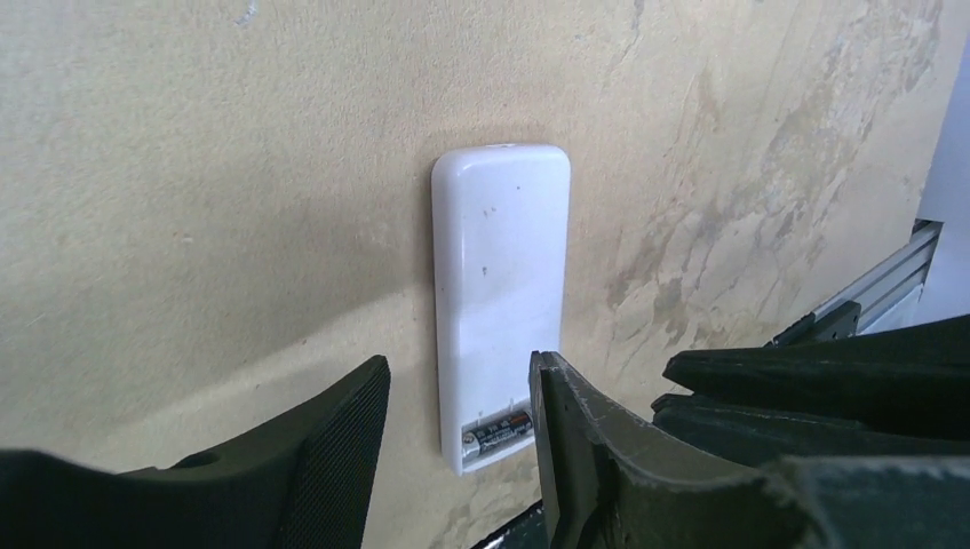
Question: What is the fingertip distance to the dark battery at [510, 428] (inches)?
Answer: Approx. 3.1 inches

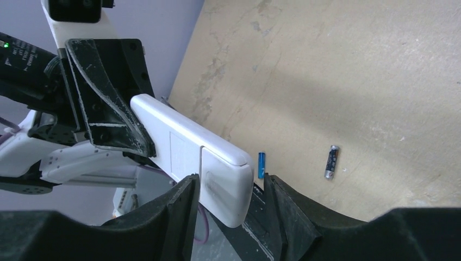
Question: What is the fingertip distance to the dark battery at [333, 153] (inches)?
Answer: Approx. 7.7 inches

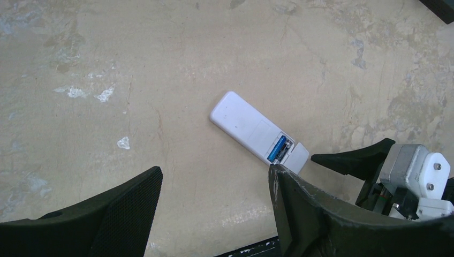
Question: What is the fingertip distance to the blue battery at [271, 157] (inches)?
Answer: Approx. 8.0 inches

